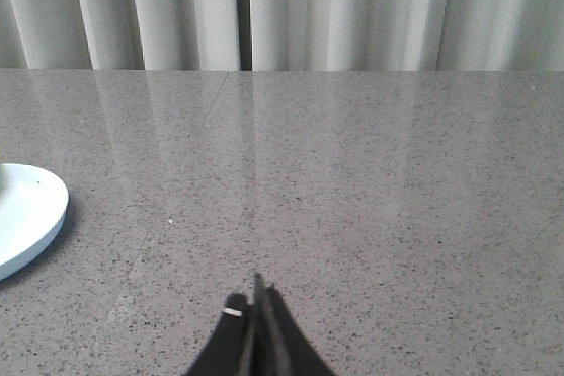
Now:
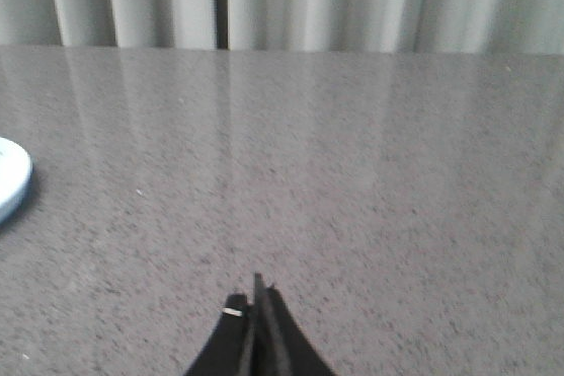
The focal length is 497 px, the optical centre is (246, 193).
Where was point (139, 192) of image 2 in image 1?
[170, 221]
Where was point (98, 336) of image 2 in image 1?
[138, 371]
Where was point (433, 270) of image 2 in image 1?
[460, 304]
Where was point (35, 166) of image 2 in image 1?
[72, 195]
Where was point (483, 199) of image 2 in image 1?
[509, 228]
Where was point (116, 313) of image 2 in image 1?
[154, 347]
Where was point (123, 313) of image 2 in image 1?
[160, 347]
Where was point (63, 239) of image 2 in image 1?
[100, 271]
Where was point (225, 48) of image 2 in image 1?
[249, 69]
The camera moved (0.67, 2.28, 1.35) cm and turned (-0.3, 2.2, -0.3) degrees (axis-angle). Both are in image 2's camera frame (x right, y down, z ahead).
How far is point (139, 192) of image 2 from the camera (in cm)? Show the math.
In image 1: (170, 221)
Lens distortion: small
Corrected for the turn = (170, 221) rotated by (0.3, -2.2, 0.3) degrees = (150, 218)
Shift in y = 218 - 192 = 26 px
Pixels from centre = 218 - 193 = 25 px
Depth = (focal length × move down - pixels from centre × move ahead) / shift = (497 × 2.28 - 25 × 1.35) / 26 = (1133.16 - 33.75) / 26 = 1099.41 / 26 = 42.3 cm
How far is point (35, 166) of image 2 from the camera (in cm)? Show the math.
In image 1: (72, 195)
Lens distortion: small
Corrected for the turn = (72, 195) rotated by (0.3, -2.2, 0.3) degrees = (50, 191)
Shift in y = 191 - 166 = 25 px
Pixels from centre = 191 - 193 = -2 px
Depth = (focal length × move down - pixels from centre × move ahead) / shift = (497 × 2.28 - (-2) × 1.35) / 25 = (1133.16 - (-2.7)) / 25 = 1135.86 / 25 = 45.4 cm
